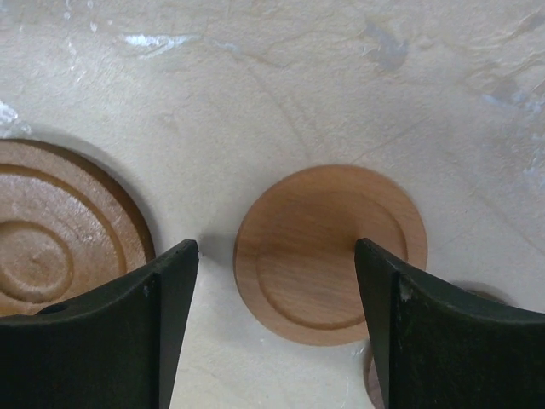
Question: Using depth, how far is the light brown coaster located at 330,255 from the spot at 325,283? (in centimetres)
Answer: 1.5

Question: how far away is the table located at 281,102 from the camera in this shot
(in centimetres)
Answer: 14.0

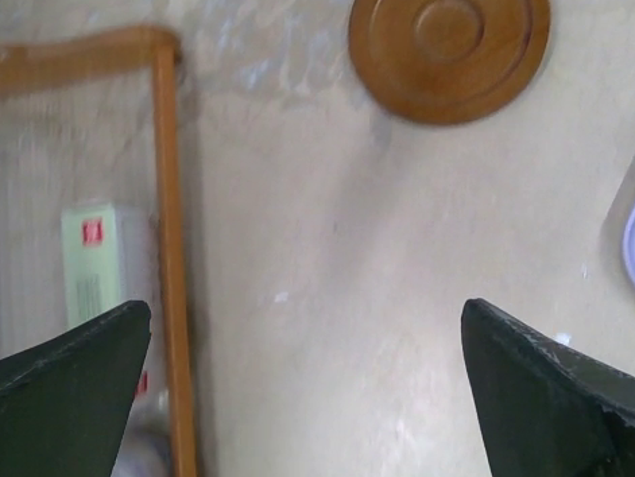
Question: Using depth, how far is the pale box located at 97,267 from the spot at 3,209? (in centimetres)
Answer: 14.8

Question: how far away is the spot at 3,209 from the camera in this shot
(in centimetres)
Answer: 37.9

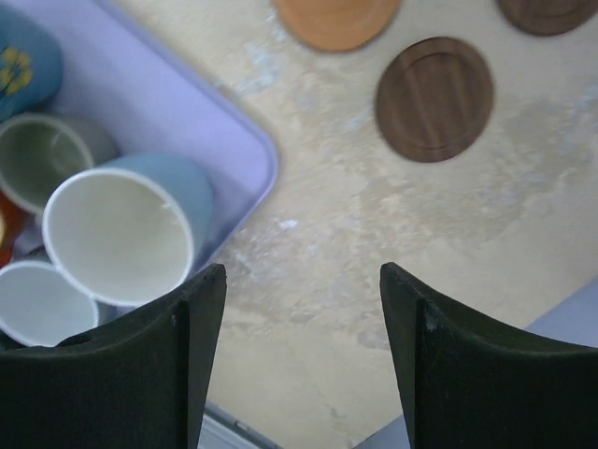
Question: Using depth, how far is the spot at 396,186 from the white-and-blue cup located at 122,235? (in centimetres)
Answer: 20.9

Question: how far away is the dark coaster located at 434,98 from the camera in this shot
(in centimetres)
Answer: 27.5

